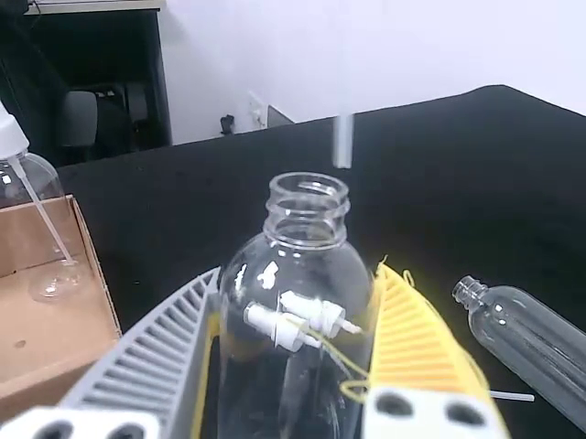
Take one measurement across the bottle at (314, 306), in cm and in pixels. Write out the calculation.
Actual span ≈ 3.9 cm
Edge pixels: (220, 305), (371, 307)
Span in pixels = √((371 - 220)² + (307 - 305)²) = 151 px
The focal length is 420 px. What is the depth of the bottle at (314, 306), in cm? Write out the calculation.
Distance from the camera = focal length · actual span / span in pixels = 420 · 3.9 / 151 = 10.8 cm
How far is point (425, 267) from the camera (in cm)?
34.0
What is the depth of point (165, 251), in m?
0.35
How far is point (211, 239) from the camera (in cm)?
36.4
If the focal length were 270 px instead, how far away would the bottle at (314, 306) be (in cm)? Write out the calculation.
Distance from the camera = focal length · actual span / span in pixels = 270 · 3.9 / 151 = 7.0 cm
